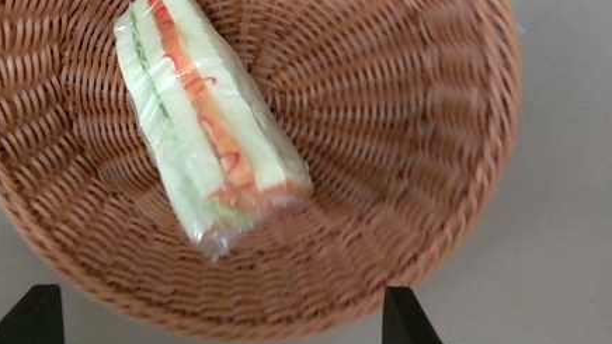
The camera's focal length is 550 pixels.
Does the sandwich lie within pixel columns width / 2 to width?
no
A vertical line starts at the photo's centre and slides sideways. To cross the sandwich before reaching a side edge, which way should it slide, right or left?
left
